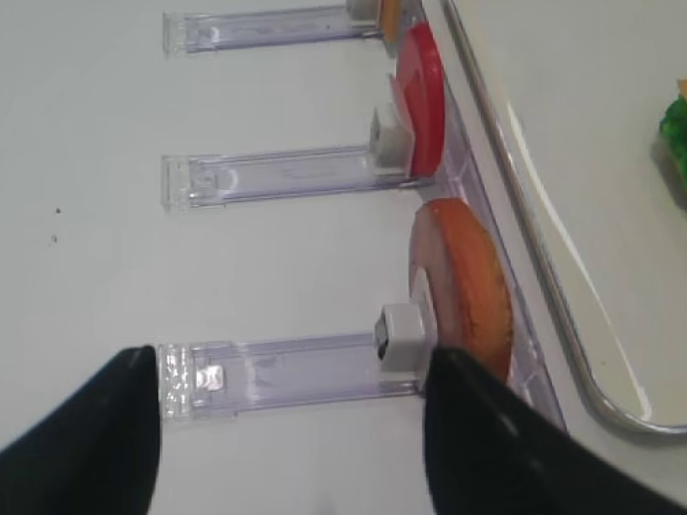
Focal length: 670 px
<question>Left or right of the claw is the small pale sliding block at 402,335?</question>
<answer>right</answer>
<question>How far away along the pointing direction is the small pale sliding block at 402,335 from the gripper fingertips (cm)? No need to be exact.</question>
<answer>15</answer>
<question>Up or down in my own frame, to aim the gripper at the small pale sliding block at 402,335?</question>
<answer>down</answer>
